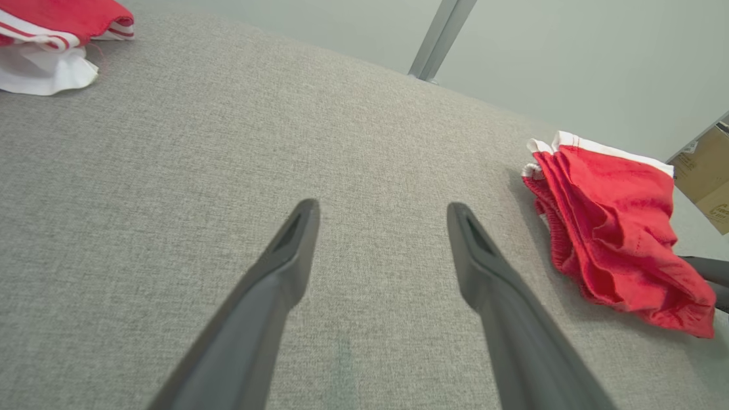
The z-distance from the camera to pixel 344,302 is 0.165 metres.
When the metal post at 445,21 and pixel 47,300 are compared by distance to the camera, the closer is pixel 47,300.
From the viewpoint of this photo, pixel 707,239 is 0.401 metres away.
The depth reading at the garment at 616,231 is 0.212 metres.
